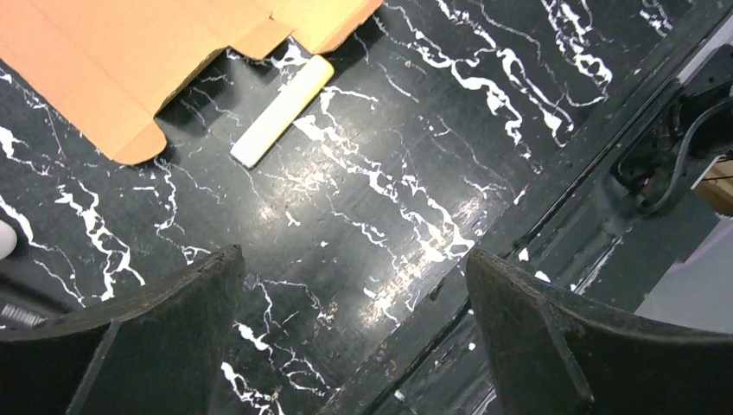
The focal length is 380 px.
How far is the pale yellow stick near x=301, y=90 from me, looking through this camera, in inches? 13.0 in
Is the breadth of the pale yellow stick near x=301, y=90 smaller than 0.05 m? yes
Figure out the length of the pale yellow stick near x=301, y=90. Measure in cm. 11.6 cm
